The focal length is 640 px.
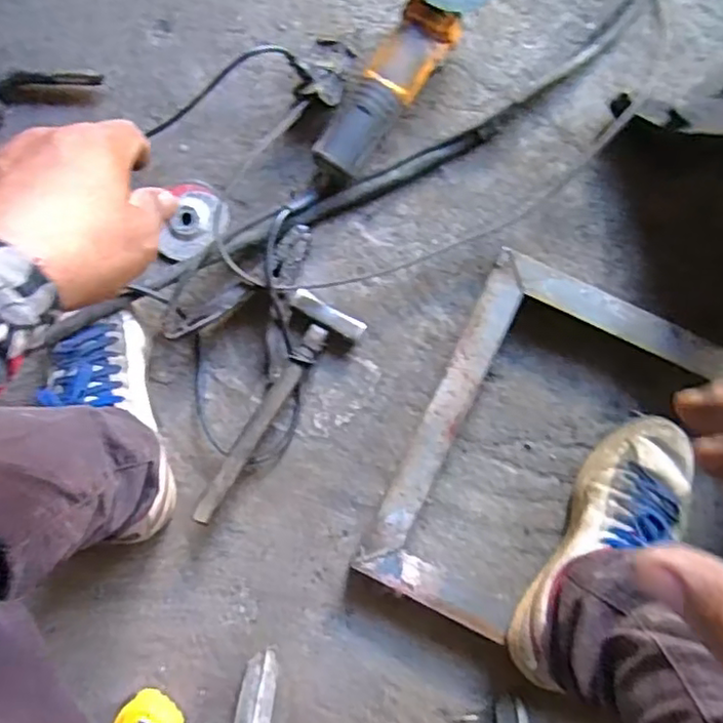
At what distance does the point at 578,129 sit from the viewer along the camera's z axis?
72.5 cm

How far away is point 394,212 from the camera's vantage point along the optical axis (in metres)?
0.715

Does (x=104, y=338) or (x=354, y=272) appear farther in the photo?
(x=354, y=272)

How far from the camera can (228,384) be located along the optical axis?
713 millimetres

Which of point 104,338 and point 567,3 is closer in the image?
point 104,338

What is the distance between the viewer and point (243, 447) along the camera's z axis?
26.09 inches

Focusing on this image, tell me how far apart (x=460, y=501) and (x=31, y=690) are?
46.8 centimetres

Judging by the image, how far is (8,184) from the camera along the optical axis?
241mm

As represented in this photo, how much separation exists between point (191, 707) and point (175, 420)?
0.305 meters

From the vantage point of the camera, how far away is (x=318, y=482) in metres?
0.703

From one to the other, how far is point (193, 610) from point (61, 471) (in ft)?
1.004

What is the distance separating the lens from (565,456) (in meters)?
0.700

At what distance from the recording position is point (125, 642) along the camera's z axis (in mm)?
691

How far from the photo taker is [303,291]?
690 mm

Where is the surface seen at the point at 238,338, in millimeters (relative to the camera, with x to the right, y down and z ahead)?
(-137, -26, 705)

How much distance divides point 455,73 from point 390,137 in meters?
0.107

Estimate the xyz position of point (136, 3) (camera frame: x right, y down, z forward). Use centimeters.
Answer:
(-26.7, -42.5, 72.5)

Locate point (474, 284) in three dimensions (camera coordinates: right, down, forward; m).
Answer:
(0.126, -0.087, 0.719)

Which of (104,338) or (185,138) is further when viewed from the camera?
(185,138)

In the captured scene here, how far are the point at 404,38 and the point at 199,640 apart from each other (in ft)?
2.234

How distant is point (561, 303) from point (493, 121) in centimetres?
21.4
